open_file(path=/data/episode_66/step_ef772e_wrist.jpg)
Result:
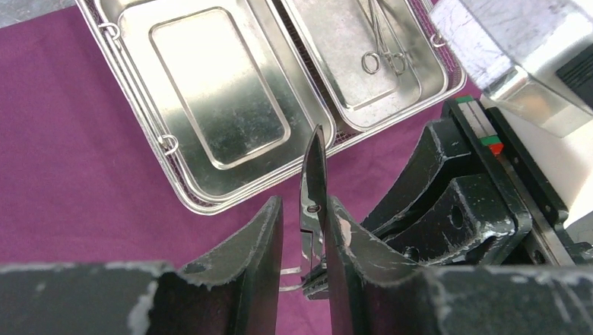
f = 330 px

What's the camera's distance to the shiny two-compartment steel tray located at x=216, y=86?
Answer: 0.358 m
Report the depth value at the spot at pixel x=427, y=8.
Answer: 0.378 m
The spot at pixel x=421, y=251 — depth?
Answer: 0.131 m
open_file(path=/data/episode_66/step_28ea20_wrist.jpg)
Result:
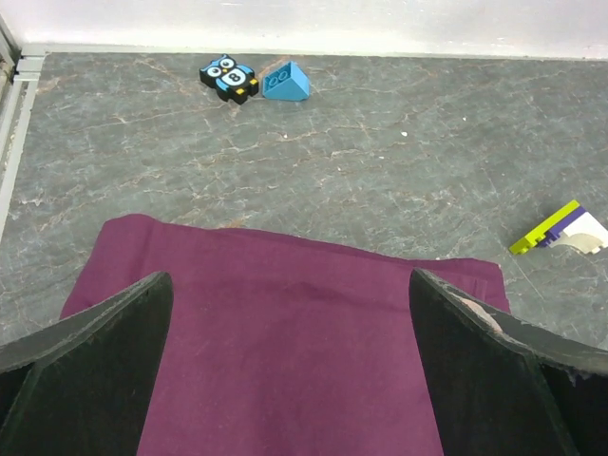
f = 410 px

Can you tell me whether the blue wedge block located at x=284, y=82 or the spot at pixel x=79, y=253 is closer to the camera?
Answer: the spot at pixel x=79, y=253
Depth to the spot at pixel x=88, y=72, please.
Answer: 0.522 m
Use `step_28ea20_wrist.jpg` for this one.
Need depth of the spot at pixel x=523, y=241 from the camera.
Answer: 0.457 m
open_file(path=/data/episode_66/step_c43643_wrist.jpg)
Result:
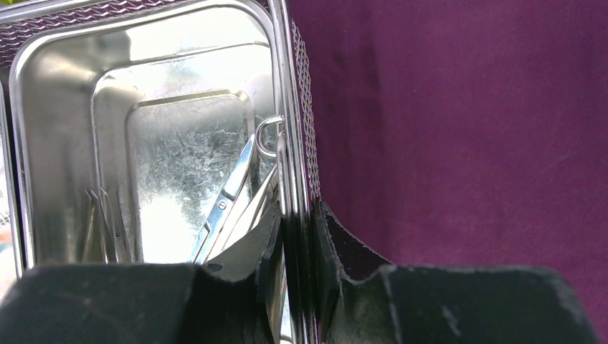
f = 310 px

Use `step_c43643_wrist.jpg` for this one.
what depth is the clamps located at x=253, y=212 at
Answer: 0.185 m
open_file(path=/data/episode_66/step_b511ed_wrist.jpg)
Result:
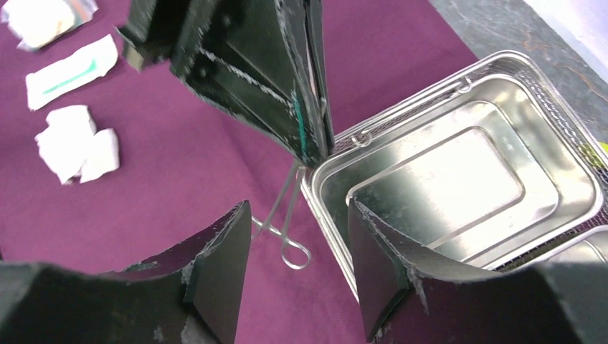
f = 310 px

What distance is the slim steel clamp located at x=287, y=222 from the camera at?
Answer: 0.339 m
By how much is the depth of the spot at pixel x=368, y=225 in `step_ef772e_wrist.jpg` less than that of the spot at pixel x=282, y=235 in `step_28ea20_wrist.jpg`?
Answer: 0.213 m
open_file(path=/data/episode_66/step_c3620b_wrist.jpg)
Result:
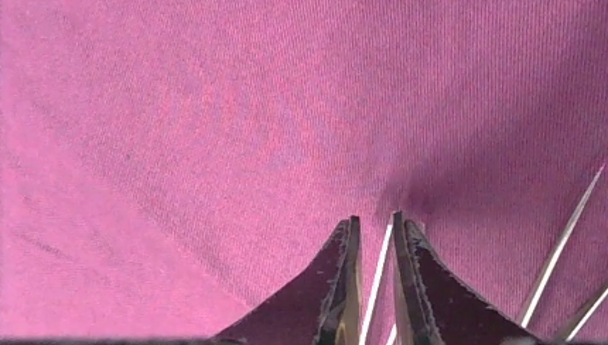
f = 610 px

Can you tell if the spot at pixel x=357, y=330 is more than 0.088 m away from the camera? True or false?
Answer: true
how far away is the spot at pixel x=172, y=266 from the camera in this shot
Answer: 0.199 m
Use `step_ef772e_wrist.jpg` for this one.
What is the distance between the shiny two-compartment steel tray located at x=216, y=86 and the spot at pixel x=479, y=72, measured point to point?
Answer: 0.316 m
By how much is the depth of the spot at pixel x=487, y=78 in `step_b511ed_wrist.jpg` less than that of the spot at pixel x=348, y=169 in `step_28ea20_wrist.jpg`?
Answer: 0.199 m
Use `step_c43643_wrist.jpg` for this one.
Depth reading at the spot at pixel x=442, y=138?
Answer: 0.171 m
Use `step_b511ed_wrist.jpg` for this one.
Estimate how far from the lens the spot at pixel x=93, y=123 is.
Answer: 0.382 m
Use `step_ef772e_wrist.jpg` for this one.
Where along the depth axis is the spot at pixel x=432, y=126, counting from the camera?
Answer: 0.126 m
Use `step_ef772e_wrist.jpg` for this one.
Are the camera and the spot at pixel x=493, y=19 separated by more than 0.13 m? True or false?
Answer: false
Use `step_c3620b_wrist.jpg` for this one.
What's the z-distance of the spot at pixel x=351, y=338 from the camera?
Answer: 0.121 m
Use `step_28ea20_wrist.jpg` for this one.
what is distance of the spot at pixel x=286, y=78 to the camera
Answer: 0.521 m
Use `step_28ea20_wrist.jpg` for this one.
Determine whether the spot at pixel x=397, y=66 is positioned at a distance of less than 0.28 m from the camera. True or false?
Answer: false
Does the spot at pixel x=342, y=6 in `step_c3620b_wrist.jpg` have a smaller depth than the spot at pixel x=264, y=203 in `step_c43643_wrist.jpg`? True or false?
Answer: true
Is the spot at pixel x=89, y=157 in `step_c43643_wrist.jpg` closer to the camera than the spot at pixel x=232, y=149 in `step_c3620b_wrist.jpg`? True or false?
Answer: false
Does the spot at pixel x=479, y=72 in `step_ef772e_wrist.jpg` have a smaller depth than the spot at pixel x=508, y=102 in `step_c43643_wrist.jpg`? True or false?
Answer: true
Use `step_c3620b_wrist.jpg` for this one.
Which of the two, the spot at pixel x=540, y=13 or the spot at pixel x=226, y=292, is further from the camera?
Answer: the spot at pixel x=226, y=292
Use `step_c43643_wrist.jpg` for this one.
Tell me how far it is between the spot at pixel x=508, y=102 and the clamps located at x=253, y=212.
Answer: 0.153 m
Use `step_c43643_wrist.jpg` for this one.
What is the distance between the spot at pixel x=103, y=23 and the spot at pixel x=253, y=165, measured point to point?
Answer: 0.114 m
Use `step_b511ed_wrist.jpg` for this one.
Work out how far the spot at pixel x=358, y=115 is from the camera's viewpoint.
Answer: 0.363 m
